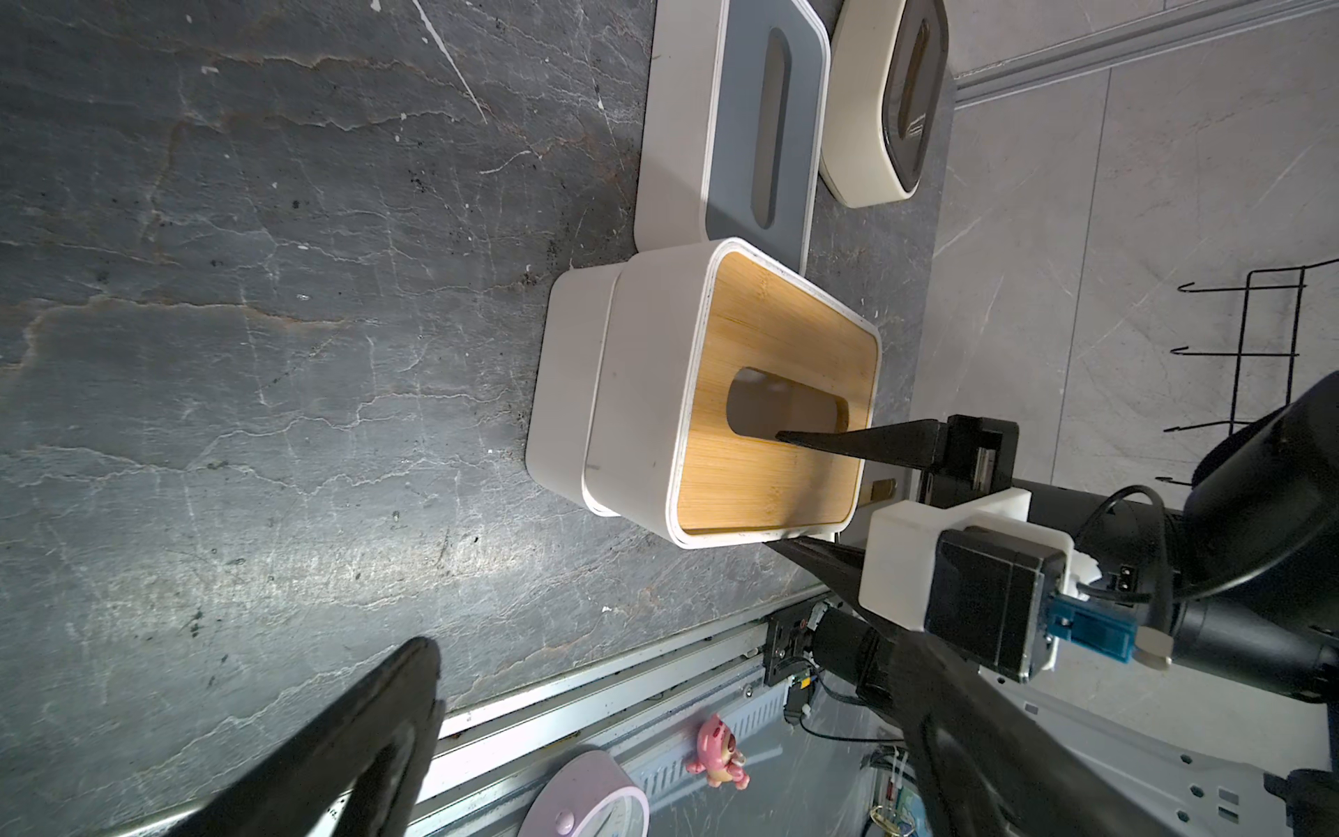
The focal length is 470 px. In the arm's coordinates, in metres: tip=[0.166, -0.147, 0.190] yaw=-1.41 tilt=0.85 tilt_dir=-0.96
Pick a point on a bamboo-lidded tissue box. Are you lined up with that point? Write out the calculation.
Bamboo-lidded tissue box: at (699, 353)
Going straight down, the gripper lands at: (395, 479)
Gap right in the picture ≈ 0.080 m
Gap up in the picture ≈ 0.056 m
Picture right, in the arm's axes = (cos(yaw), sin(yaw)) = (cos(-1.41), sin(-1.41)) = (0.160, -0.987)
Picture up, in the arm's axes = (-sin(yaw), cos(yaw)) = (0.987, 0.160)
Move = gap right · picture right + gap up · picture up = 0.080 · (0.160, -0.987) + 0.056 · (0.987, 0.160) = (0.068, -0.070) m
Target = tip + move = (0.166, -0.147) + (0.068, -0.070) = (0.234, -0.217) m
Length of the move = √(0.068² + (-0.070)²) = 0.098 m
Lined up (within 0.02 m)? 0.098 ≥ 0.02, so no
